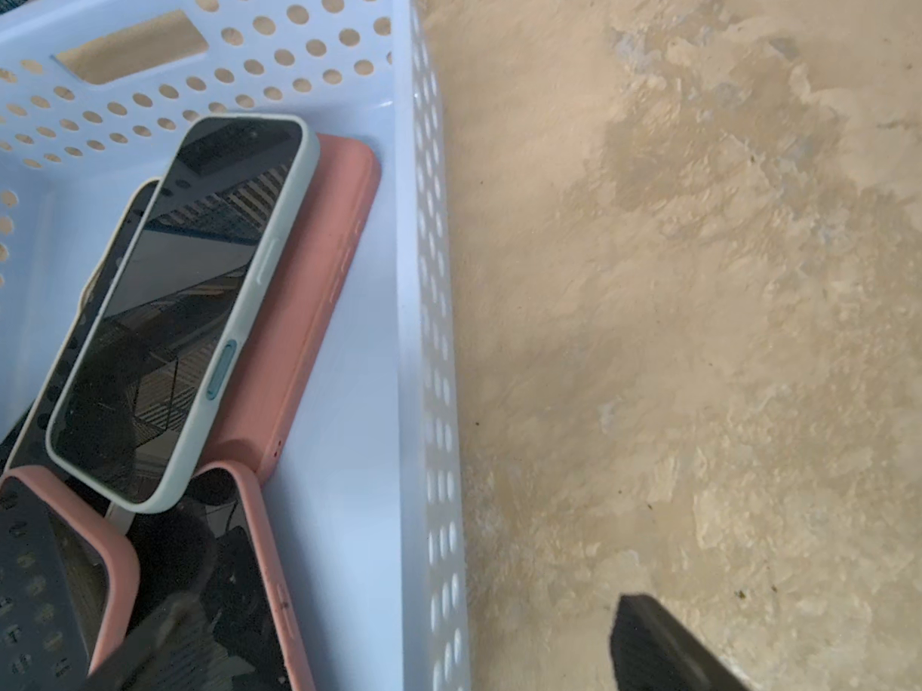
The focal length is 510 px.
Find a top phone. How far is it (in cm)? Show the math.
Pixel: (137, 406)
Edge pixels: (102, 492), (254, 115)
Size in pixels = sqrt((254 - 102)^2 + (492 - 115)^2) = 406 px
Actual size ≈ 15.6 cm
Depth = focal length * actual size / size in pixels = 510 * 15.6 / 406 = 19.6 cm
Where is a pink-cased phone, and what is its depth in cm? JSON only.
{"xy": [273, 366], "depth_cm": 21.4}
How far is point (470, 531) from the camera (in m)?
0.18
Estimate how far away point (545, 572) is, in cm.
17.3
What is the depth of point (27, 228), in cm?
28.5
